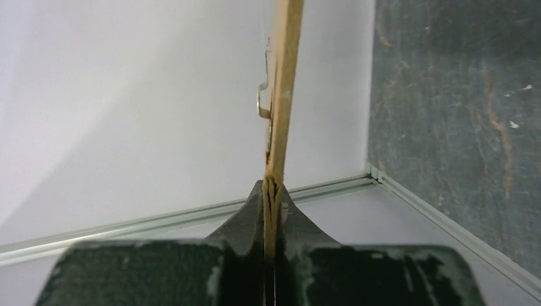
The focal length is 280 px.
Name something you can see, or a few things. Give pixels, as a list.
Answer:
- metal clip (261, 105)

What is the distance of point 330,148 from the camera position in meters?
0.70

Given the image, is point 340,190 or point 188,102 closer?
point 188,102

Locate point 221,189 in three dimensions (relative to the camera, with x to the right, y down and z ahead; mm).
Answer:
(-128, 86, 663)

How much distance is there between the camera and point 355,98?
66.4 cm

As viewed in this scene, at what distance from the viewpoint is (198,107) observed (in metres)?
0.58

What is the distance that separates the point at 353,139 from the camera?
0.70 metres

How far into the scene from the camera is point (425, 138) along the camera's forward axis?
495mm

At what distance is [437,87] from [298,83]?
27.7cm

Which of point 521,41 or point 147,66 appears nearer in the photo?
point 521,41

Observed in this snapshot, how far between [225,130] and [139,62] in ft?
0.70

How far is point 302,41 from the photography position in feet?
1.93

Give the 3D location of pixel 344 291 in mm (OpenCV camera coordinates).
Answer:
(8, 15, 30)

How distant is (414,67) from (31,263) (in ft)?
2.78

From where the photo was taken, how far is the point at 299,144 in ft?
2.20

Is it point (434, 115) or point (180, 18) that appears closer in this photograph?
point (434, 115)

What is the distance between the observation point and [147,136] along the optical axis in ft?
1.89

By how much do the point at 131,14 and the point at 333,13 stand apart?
15.55 inches
